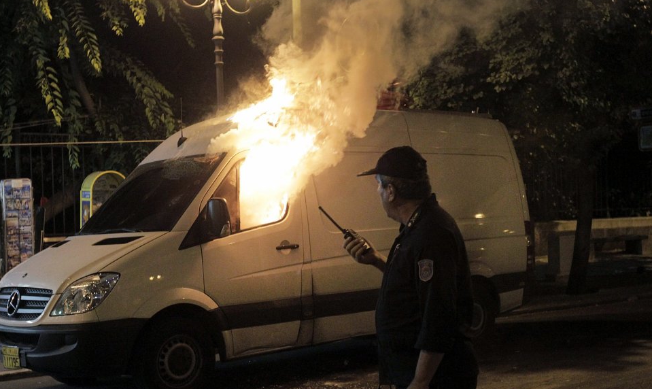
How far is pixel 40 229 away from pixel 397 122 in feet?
23.9

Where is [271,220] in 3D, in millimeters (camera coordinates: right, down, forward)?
(-507, 238, 7087)

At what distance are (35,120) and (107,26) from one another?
251 cm

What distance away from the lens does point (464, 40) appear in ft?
38.1

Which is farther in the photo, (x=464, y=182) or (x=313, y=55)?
(x=464, y=182)

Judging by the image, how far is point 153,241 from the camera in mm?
6458

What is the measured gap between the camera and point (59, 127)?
551 inches

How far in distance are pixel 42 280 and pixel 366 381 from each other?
10.3ft

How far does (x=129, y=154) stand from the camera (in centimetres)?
1423

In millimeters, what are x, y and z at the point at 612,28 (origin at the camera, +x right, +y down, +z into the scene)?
(4184, -2424, 11124)

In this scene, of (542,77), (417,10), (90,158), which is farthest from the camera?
(90,158)

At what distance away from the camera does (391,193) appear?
3419 millimetres

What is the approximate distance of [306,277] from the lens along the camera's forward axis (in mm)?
7224

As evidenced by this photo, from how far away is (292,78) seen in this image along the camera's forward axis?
6.96 metres

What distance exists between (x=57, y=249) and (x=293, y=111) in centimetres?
251

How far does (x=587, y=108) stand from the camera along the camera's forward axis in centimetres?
1233

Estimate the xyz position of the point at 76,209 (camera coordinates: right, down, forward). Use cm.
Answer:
(-489, 30, 1491)

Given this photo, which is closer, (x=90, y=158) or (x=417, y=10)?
(x=417, y=10)

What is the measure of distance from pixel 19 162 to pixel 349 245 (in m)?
11.1

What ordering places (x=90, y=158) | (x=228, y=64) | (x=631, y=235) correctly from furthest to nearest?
(x=631, y=235) > (x=228, y=64) > (x=90, y=158)

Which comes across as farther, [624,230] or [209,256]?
[624,230]

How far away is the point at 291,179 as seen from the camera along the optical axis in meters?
6.99

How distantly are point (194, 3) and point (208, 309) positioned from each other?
37.0 feet
